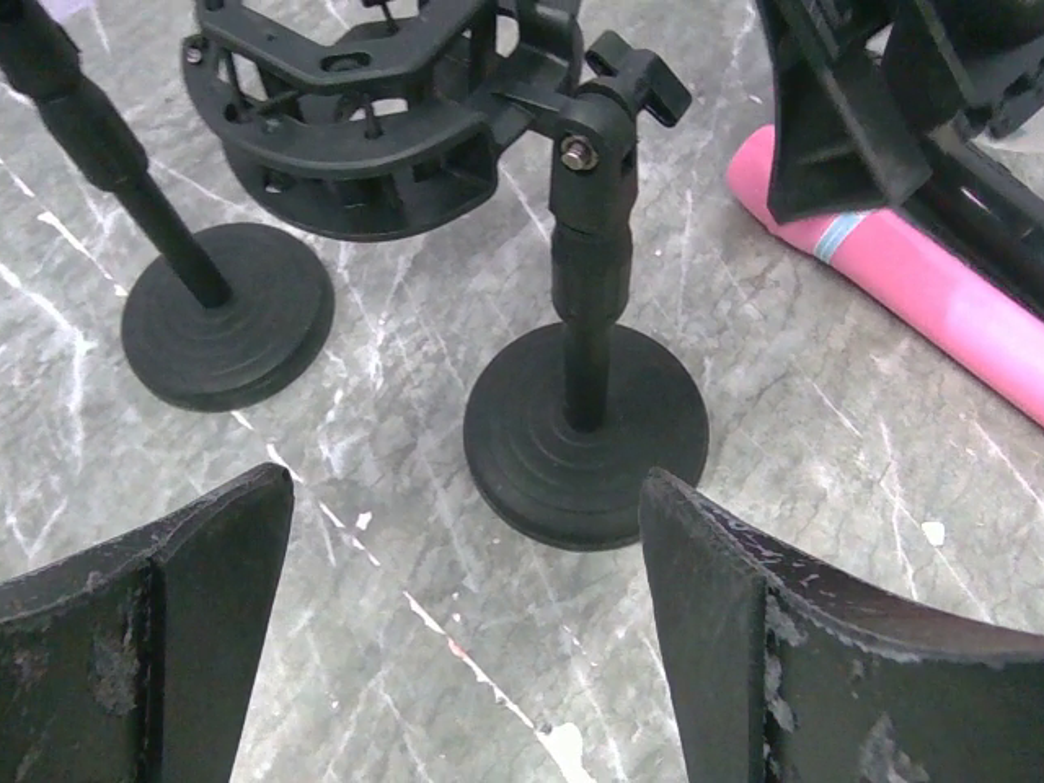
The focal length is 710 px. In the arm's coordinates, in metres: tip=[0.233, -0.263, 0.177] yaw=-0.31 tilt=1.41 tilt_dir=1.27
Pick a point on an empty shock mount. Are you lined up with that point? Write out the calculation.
Empty shock mount: at (358, 101)
Going straight down, the gripper lands at: (506, 633)
Offset right in the picture ≈ -0.023 m
Offset up in the picture ≈ 0.075 m
Picture right, in the arm's axes = (cos(yaw), sin(yaw)) = (cos(-0.31), sin(-0.31)) = (0.952, -0.305)
Picture up, in the arm's axes = (-sin(yaw), cos(yaw)) = (0.305, 0.952)
Move = offset right * picture right + offset up * picture up = -0.023 * (0.952, -0.305) + 0.075 * (0.305, 0.952) = (0.001, 0.078) m
Goal = tip + move = (0.233, -0.263) + (0.001, 0.078) = (0.234, -0.185) m
Length of the move = sqrt(0.001^2 + 0.078^2) = 0.078 m
Lined up (within 0.02 m)? 0.078 >= 0.02, so no
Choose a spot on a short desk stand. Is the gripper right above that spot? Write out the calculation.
Short desk stand: at (586, 428)
Going straight down, the gripper lands at: (506, 633)
Offset right in the picture ≈ 0.036 m
Offset up in the picture ≈ 0.079 m
Picture right, in the arm's axes = (cos(yaw), sin(yaw)) = (cos(-0.31), sin(-0.31)) = (0.952, -0.305)
Picture up, in the arm's axes = (-sin(yaw), cos(yaw)) = (0.305, 0.952)
Move = offset right * picture right + offset up * picture up = 0.036 * (0.952, -0.305) + 0.079 * (0.305, 0.952) = (0.058, 0.064) m
Goal = tip + move = (0.233, -0.263) + (0.058, 0.064) = (0.291, -0.199) m
Length of the move = sqrt(0.058^2 + 0.064^2) = 0.086 m
Lined up (within 0.02 m)? 0.086 >= 0.02, so no
